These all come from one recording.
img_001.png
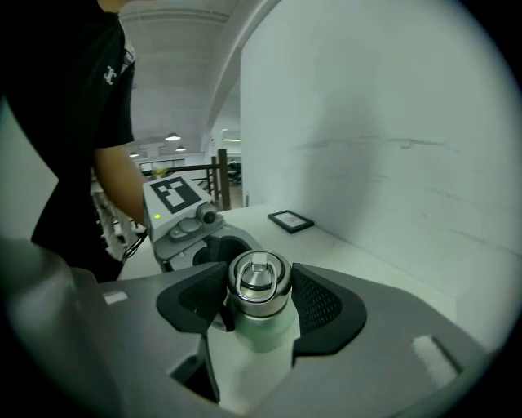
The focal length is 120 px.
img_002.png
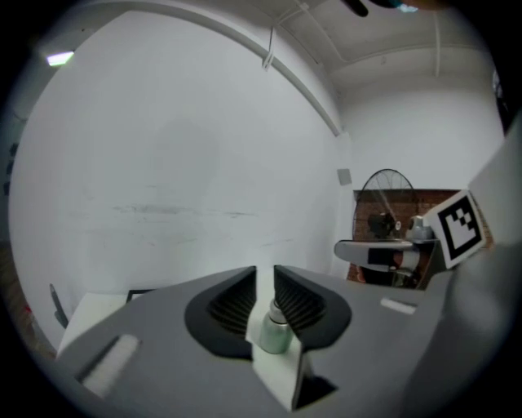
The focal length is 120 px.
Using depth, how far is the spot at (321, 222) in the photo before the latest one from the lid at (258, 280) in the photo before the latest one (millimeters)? 379 mm
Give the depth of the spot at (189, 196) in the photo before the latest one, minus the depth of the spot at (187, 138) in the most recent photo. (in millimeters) -187 mm
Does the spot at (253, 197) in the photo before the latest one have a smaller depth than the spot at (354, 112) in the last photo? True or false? true
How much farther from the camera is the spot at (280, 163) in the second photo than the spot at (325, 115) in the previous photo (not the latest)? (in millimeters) 339 mm
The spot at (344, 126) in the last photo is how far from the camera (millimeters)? 1362 mm
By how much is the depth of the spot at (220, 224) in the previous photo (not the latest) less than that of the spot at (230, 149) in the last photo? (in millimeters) 276 mm
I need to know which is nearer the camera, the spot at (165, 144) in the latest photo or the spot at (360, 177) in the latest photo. the spot at (165, 144) in the latest photo
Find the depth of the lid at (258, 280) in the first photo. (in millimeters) 77 mm
